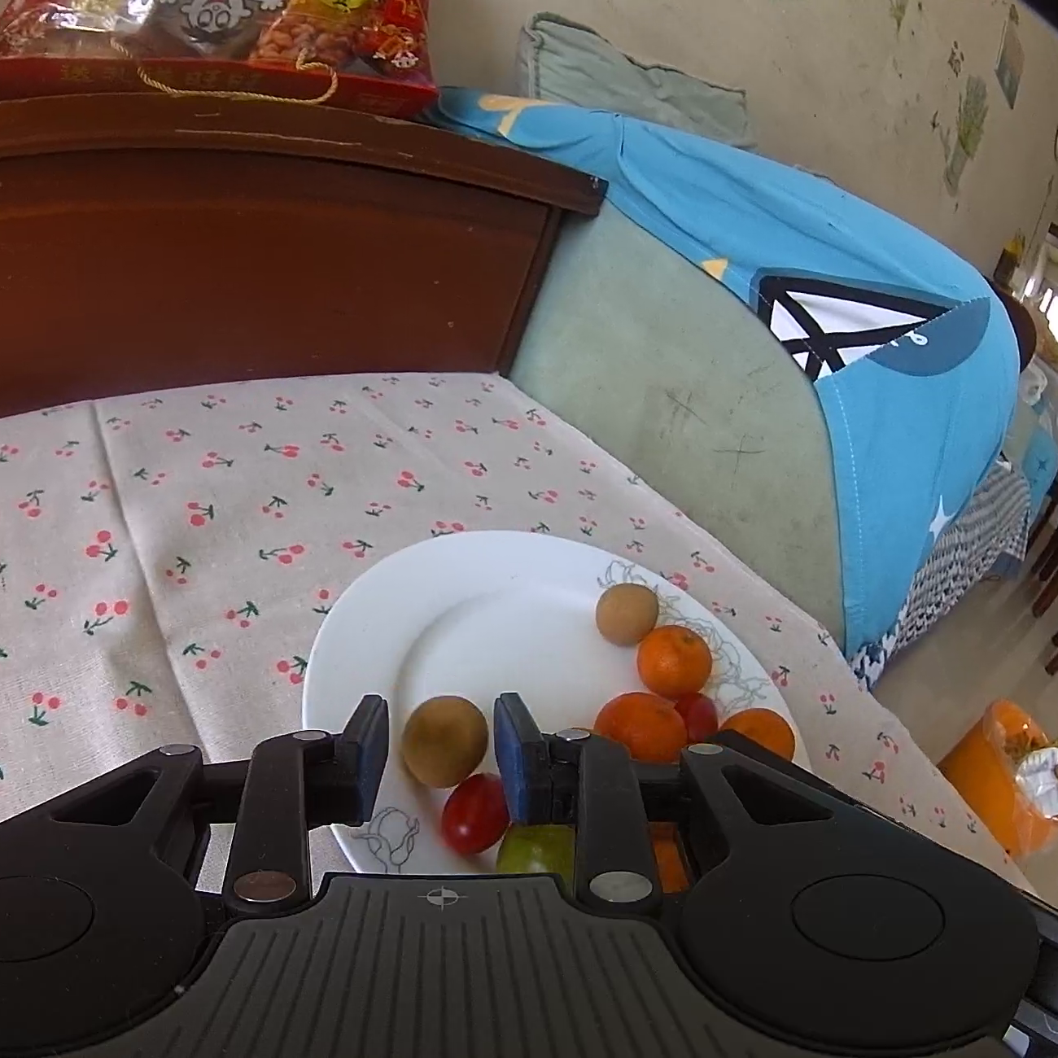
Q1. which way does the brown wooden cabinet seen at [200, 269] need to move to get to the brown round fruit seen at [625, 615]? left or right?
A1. Right.

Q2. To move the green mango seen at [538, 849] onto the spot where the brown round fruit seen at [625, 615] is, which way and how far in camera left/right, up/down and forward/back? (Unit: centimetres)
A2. Right: 4.9 cm, then up: 5.3 cm, then forward: 9.4 cm.

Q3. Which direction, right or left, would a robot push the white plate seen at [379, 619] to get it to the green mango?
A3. Right.

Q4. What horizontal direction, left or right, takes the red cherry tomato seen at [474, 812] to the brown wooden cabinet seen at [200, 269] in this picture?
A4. Left.

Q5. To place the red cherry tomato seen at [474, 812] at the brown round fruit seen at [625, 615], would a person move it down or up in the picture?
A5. Up.

